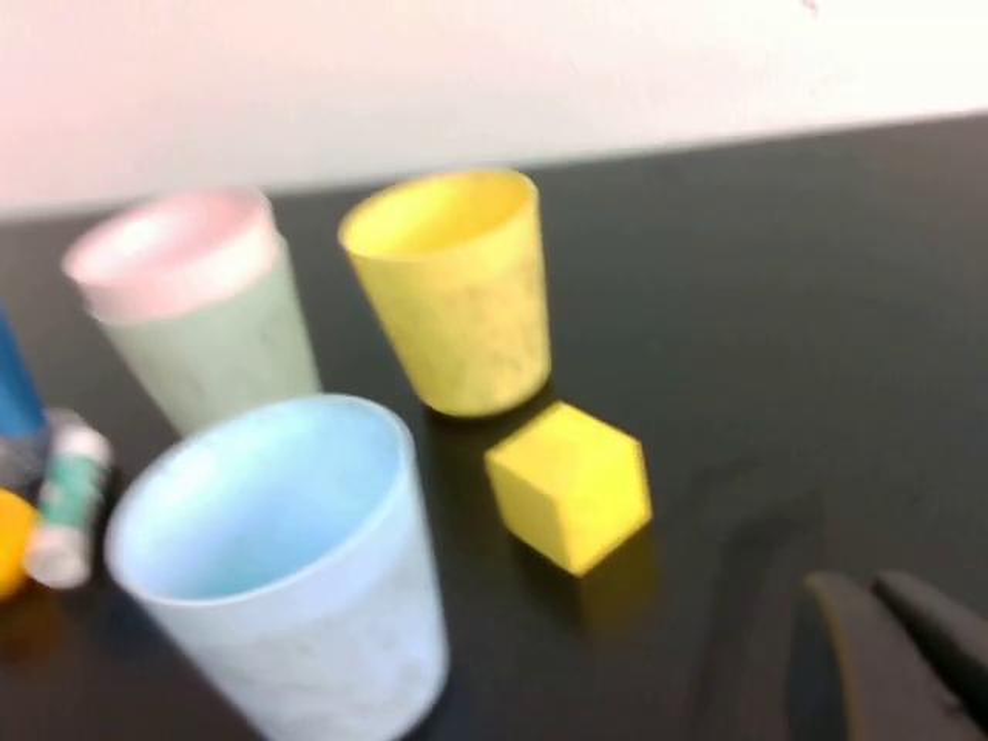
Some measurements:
Input: If I stand where the camera is, which way do I move my hand to go from the yellow cup at 451,340 to the light blue cup at 269,541, right or left?
Output: Left
Input: Answer true or false: the light blue cup at 269,541 is to the right of the yellow cup at 451,340.
Output: False
Input: Discarding the one that sits higher in the picture, which of the yellow cup at 451,340 or the light blue cup at 269,541 is kept?
Output: The light blue cup
